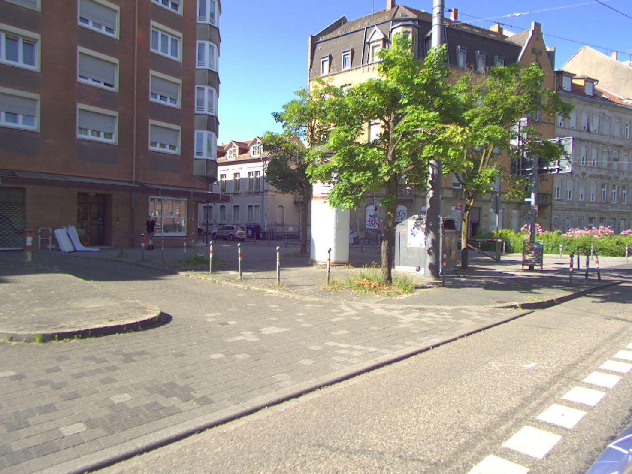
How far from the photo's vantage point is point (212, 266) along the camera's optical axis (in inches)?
489

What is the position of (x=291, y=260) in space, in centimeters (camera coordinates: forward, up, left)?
(1603, -85, 93)

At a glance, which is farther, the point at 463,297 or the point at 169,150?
the point at 169,150

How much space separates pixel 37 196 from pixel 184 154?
28.4ft

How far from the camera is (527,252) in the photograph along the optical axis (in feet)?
57.3

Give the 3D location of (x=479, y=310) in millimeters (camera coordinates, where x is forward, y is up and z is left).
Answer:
(8457, -1357, -3101)

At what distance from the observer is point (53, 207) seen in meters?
19.5

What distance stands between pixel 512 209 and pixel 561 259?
748 inches

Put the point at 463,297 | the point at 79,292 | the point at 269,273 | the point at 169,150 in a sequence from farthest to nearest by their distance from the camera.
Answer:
the point at 169,150, the point at 269,273, the point at 463,297, the point at 79,292

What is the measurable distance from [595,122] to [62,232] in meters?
49.8

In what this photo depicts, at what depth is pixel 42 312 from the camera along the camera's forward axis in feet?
20.4

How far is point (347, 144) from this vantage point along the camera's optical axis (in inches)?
390

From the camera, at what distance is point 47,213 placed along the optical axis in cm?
1926

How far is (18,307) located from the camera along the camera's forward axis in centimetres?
646

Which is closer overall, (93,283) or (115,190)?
(93,283)

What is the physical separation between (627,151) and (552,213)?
13694mm

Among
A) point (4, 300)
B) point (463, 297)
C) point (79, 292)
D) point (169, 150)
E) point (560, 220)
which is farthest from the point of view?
point (560, 220)

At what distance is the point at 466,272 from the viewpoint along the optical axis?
45.6ft

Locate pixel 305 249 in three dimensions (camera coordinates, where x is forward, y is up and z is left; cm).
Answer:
(1968, -55, 52)

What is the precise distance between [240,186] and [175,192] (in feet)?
77.2

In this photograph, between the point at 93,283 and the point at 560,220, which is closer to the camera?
the point at 93,283

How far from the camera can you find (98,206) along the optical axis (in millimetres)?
23999

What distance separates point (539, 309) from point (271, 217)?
36633mm
